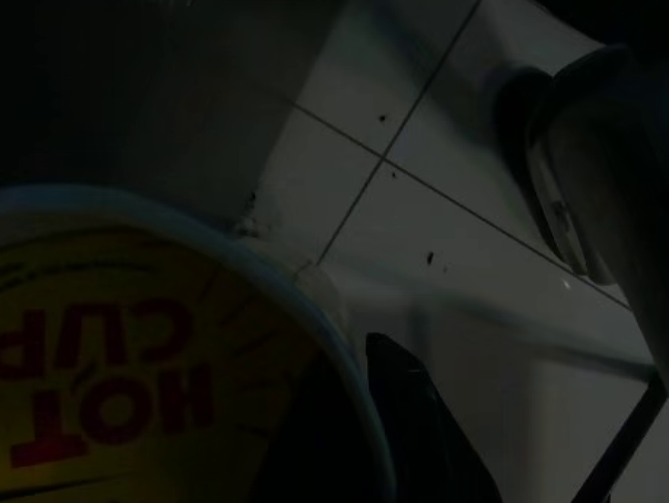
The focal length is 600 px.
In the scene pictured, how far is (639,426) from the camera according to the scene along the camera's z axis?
1.935 feet

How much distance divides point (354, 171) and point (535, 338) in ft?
0.932

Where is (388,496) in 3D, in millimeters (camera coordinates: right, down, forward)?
(6, 29, 69)

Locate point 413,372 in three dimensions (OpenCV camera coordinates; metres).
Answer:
(0.011, 0.017, 0.083)

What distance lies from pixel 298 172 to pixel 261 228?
78mm

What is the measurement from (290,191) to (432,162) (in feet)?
0.512

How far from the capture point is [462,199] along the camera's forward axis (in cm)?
64.7

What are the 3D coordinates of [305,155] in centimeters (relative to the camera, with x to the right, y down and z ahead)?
(-3.2, -10.3, 64.7)

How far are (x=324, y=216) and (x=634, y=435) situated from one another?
0.387 meters

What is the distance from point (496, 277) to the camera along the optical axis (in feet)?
2.202

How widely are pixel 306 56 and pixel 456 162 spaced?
7.44 inches

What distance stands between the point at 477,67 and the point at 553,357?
338mm

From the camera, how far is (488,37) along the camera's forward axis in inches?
23.33

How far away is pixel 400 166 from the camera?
0.643m

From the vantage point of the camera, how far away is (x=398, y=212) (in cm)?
66.0

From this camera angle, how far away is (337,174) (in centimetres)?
65.2

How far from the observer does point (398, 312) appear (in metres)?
0.700

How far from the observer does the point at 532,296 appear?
26.47 inches
